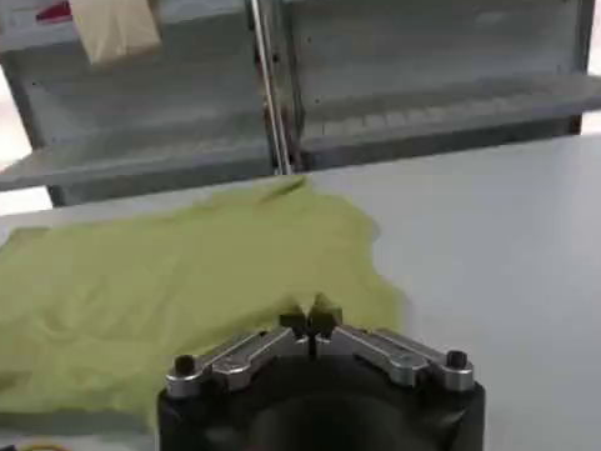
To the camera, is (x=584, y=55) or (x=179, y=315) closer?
(x=179, y=315)

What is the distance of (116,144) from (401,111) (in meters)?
0.908

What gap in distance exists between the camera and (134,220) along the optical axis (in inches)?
24.02

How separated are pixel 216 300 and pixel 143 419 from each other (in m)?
0.134

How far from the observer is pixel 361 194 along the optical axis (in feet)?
1.924

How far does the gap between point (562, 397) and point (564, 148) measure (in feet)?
1.619

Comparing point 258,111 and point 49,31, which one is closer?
point 49,31

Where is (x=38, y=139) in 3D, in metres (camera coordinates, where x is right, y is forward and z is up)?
(-0.952, 1.487, 0.312)

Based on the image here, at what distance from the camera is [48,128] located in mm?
1480

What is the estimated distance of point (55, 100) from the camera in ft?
4.712

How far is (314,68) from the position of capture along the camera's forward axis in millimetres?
1381

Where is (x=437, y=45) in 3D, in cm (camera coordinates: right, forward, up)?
(44.4, 134.4, 58.0)

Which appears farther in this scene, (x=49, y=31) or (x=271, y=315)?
(x=49, y=31)

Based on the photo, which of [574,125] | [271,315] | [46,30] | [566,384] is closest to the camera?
[566,384]

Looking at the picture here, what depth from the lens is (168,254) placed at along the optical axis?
1.660 feet

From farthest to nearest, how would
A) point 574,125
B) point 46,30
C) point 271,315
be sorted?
point 574,125, point 46,30, point 271,315

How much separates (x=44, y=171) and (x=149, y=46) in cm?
50.6

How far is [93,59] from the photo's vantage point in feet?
3.356

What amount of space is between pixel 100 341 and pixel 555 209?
505 mm

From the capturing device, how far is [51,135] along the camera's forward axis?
1492 mm

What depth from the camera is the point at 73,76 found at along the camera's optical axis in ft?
4.594

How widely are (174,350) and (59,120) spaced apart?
1429mm

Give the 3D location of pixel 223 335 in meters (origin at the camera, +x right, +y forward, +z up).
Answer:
(-0.068, 0.362, -0.097)
